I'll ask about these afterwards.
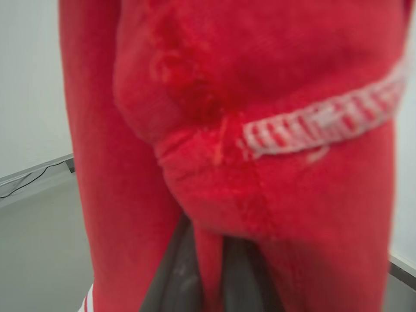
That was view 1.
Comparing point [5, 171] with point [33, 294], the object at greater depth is point [5, 171].
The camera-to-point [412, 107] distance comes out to 371 mm.
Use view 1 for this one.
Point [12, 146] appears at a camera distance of 691 mm.
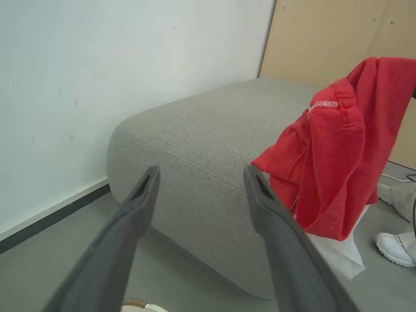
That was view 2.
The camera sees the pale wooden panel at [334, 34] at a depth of 1040 mm.
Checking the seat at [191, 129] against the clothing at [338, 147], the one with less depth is the clothing.
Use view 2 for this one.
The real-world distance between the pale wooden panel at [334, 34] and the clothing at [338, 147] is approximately 1128 mm.
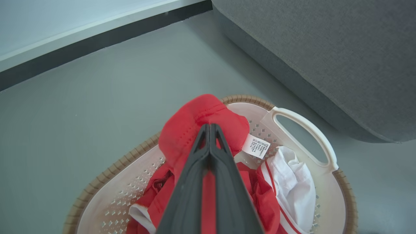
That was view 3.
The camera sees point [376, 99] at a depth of 241 mm.
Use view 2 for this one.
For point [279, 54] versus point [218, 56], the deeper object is point [279, 54].
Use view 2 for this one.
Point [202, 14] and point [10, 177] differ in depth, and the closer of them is point [10, 177].
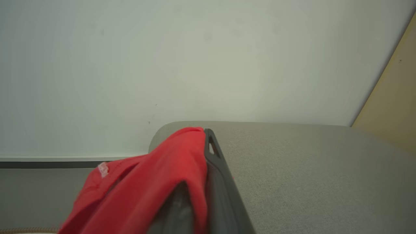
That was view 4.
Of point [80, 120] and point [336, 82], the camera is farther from point [336, 82].
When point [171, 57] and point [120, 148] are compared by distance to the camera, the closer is point [171, 57].
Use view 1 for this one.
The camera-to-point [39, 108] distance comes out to 707 mm.
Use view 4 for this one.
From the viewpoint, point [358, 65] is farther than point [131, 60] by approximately 193 mm.
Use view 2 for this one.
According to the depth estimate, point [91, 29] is 500 mm from the camera.
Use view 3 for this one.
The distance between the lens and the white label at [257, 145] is 204 mm.
